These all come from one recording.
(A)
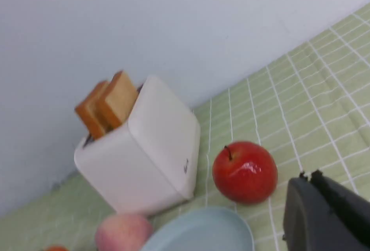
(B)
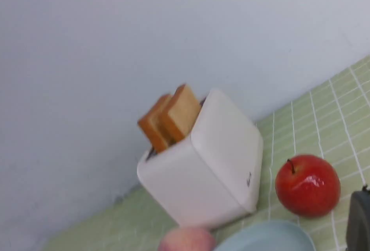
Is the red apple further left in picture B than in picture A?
no
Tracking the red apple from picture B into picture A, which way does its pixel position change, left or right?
left
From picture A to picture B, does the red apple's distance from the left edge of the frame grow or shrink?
grow
